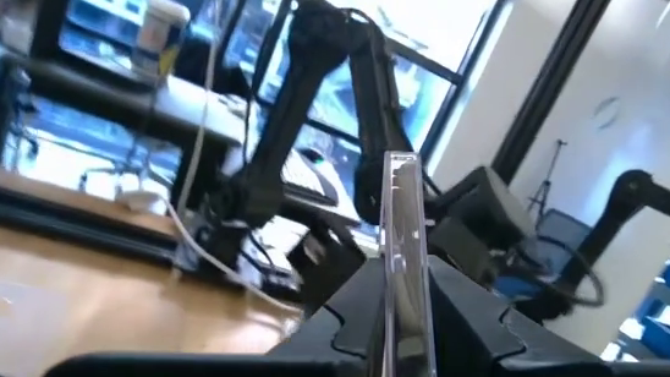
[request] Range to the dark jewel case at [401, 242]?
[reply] I'd say 93 millimeters.
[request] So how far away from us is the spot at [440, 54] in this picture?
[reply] The spot at [440, 54] sits about 2910 millimeters away.
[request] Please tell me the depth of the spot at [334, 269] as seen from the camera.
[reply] I'd say 314 millimeters.
